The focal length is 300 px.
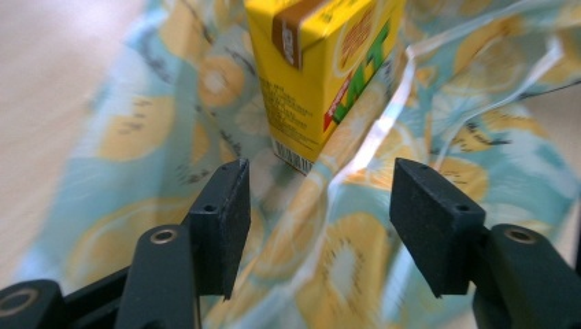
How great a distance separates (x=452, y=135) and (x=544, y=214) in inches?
2.62

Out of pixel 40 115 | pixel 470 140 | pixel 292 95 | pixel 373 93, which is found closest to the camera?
pixel 292 95

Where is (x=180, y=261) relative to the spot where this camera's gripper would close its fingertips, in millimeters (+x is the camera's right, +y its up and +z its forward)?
(-32, -12, -55)

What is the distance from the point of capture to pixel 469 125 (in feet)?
0.651

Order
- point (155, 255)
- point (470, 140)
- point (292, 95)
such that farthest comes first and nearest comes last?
point (470, 140) → point (292, 95) → point (155, 255)

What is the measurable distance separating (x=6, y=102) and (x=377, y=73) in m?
0.303

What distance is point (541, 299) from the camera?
4.8cm

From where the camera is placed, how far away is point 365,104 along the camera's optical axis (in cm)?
16.0

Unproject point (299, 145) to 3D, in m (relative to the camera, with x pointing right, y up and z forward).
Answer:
(0.005, 0.010, 0.167)

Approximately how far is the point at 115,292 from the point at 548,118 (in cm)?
26.9

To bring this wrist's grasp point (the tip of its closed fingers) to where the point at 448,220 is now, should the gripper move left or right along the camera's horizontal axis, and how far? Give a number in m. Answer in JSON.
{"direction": "right", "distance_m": 0.027}

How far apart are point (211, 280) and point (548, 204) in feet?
0.604

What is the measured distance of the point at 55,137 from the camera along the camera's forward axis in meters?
0.227

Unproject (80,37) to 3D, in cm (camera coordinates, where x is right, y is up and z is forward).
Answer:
(-20.9, 12.6, 29.3)

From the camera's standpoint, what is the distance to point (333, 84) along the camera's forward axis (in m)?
0.125

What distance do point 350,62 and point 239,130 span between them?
10.9 centimetres

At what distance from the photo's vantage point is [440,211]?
7.2 centimetres

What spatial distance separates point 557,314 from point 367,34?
0.114 meters

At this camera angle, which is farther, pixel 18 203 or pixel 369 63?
pixel 18 203

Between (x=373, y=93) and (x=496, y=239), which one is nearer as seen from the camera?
(x=496, y=239)

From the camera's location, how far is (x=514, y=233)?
0.209ft

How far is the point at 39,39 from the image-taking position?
0.973 feet

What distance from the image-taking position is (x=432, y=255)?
0.248 feet

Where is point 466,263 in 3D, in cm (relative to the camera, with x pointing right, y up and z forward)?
(4.1, -2.3, 6.9)

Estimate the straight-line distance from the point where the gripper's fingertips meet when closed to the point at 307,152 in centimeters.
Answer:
5.4

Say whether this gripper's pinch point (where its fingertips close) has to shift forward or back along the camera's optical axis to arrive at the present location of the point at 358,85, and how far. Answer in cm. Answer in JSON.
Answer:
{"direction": "forward", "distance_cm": 3.6}

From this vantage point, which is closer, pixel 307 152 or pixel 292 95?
pixel 292 95
